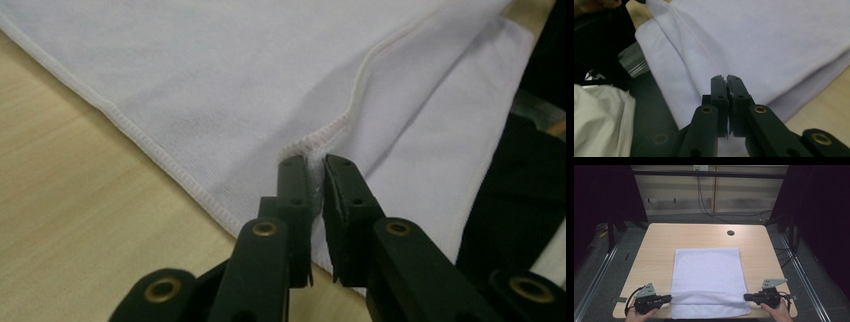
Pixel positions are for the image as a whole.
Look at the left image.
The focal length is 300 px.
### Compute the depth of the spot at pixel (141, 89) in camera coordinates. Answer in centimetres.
Estimated at 18.3 centimetres.

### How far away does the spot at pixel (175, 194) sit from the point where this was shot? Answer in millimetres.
Maybe 152 millimetres.

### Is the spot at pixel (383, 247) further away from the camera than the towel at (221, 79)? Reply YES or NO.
NO

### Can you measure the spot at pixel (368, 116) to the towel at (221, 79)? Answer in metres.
I get 0.098 metres.

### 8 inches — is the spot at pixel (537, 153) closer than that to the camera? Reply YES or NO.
NO

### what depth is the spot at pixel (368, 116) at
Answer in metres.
Roughly 0.179 metres.

